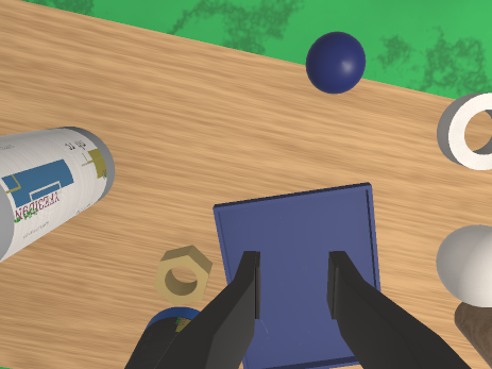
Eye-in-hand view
Do you need to move left to be aligned with the bulb? Return a boolean.

False

What is the distance that the fingertips are from the ball at pixel (335, 63)? Round it. Don't use digits.

Fourteen centimetres

How do I get my jaws over to the nut? Need all three directions. Round it. Don't use digits.

Left nine centimetres; down seven centimetres; forward thirteen centimetres

quick check: pixel (397, 162) left or right of the tool tip

Right

what sideways move puts the gripper in line with pixel (165, 115)? Round it. Don't use digits.

Left nine centimetres

Is the tray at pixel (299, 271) leftward or rightward of the gripper?

Right

how far is the bulb in front of gripper along the direction its pointing
Round it. Don't use digits.

Eight centimetres

